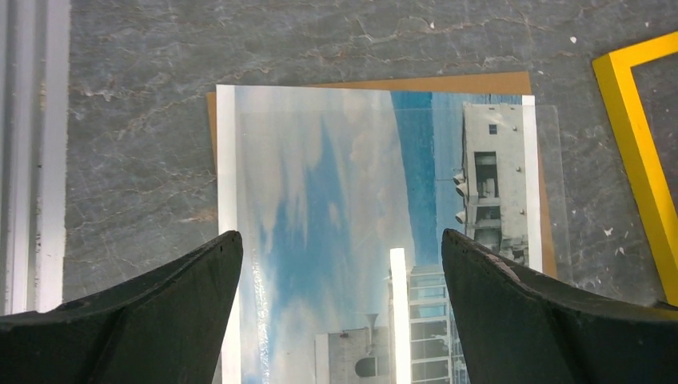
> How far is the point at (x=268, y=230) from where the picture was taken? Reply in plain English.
The point at (x=268, y=230) is at a depth of 28.7 centimeters.
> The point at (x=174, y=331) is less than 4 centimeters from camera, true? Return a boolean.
False
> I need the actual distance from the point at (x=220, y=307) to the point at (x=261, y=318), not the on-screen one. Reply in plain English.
Straight-line distance, the point at (x=220, y=307) to the point at (x=261, y=318): 17.7 centimeters.
